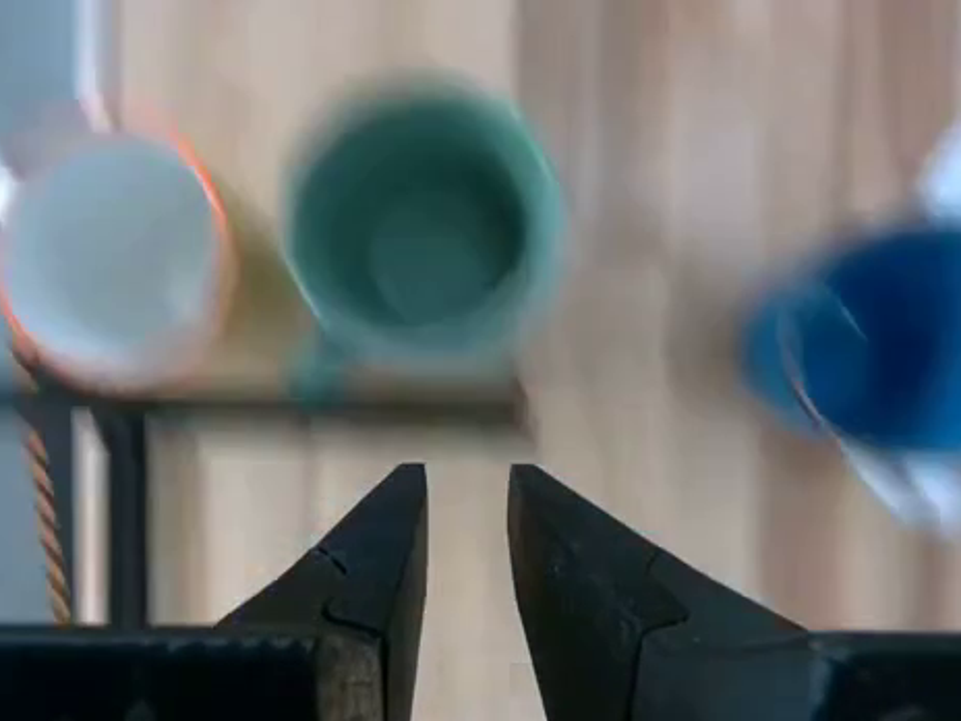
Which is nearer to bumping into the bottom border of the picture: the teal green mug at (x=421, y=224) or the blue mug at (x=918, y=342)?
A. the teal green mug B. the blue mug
B. the blue mug
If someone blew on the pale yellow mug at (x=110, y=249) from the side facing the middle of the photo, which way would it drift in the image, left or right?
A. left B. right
A. left
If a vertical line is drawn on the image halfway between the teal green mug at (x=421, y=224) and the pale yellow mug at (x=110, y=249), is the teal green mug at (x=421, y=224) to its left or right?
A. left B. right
B. right
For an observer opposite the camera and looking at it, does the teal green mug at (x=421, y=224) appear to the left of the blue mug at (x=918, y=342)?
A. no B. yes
A. no
